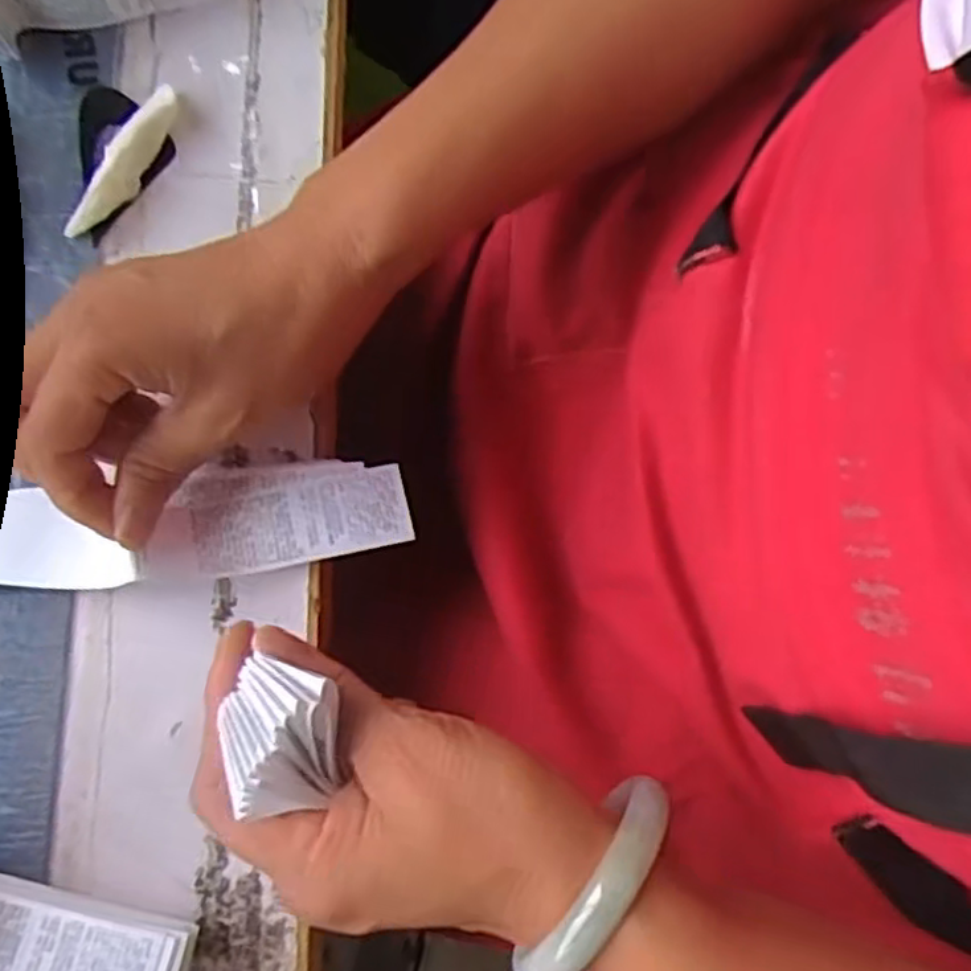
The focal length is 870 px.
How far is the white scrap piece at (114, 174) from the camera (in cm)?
35.7
